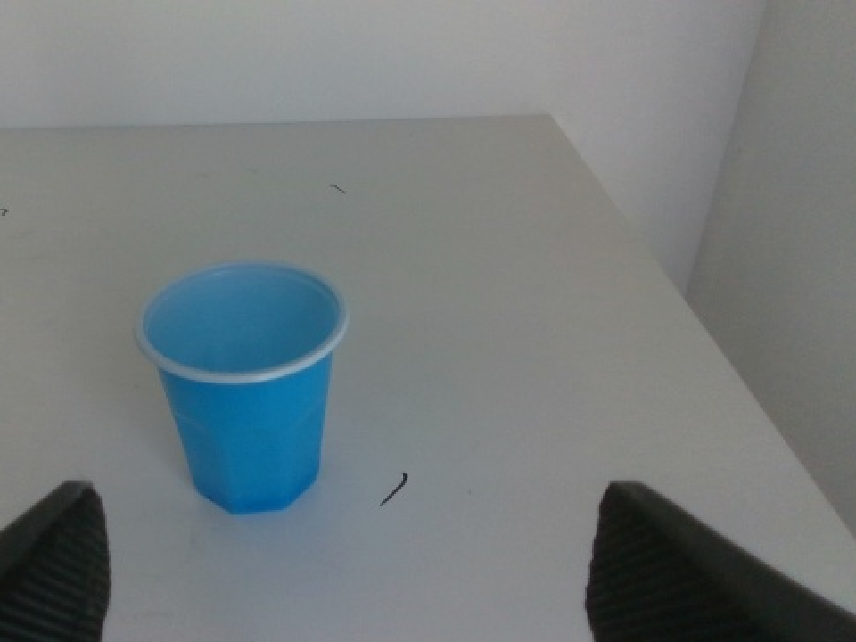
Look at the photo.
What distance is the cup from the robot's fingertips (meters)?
Looks like 0.204 m.
